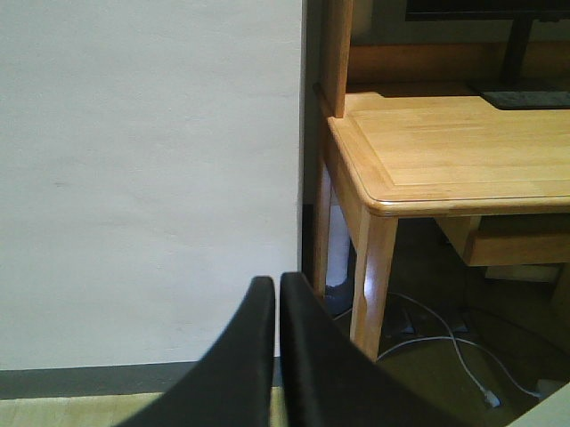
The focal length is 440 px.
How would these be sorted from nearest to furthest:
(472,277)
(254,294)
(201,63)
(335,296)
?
(254,294) → (201,63) → (335,296) → (472,277)

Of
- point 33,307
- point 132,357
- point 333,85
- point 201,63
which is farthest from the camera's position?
point 132,357

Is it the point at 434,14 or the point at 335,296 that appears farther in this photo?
the point at 335,296

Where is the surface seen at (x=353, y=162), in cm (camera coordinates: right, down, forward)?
(11.2, -4.8, 64.6)

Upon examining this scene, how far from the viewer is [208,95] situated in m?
0.764

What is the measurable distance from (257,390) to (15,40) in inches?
31.43

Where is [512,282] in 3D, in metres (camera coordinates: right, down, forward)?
(0.796, 0.296, 1.508)

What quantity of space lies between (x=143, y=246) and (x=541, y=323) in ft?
3.933

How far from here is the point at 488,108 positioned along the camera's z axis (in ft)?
2.715

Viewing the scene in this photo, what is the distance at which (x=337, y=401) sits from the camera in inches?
2.52

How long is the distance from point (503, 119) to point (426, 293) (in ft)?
2.745

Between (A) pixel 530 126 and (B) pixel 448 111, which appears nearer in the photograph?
(A) pixel 530 126

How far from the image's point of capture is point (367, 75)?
0.987 metres

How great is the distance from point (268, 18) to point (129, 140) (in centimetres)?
32.4

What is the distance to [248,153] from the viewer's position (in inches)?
32.36

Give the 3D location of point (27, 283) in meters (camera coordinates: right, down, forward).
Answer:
(-0.526, 0.186, 0.937)

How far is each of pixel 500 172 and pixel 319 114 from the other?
393 millimetres

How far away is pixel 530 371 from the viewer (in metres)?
1.211

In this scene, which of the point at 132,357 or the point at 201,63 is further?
the point at 132,357

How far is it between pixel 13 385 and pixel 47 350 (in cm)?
15.6

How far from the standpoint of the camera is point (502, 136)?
0.716 meters

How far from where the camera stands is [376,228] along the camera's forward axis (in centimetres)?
58.1

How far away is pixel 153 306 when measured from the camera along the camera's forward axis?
0.991 metres
